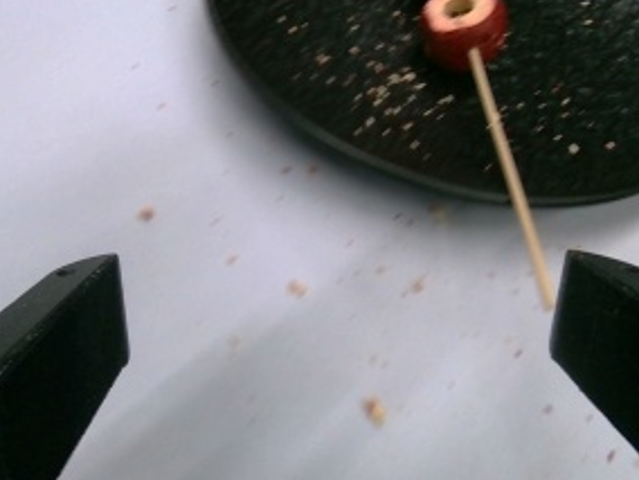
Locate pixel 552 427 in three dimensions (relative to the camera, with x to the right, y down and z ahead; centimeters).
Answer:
(6.5, 5.3, 14.1)

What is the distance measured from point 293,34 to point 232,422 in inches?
5.54

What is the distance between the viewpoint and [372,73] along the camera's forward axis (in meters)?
0.19

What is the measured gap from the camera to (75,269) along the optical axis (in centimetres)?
8.3

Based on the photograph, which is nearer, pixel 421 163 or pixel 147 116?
pixel 421 163

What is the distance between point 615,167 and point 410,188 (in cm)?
6.6

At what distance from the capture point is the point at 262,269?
5.97 inches

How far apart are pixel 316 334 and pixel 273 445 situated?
33 millimetres

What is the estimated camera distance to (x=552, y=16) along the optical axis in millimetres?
224

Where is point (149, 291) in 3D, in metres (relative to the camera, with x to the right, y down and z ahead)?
(-0.051, 0.015, 0.143)

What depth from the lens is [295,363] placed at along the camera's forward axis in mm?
139

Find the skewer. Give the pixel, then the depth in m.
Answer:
(514, 183), 0.155 m

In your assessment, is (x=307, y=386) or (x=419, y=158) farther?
(x=419, y=158)

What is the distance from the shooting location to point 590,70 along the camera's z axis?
0.21 meters

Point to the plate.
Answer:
[601,122]

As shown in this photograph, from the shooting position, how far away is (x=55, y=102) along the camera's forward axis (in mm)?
173

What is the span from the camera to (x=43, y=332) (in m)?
0.07

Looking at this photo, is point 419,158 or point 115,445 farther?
point 419,158

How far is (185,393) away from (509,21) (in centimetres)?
20.3
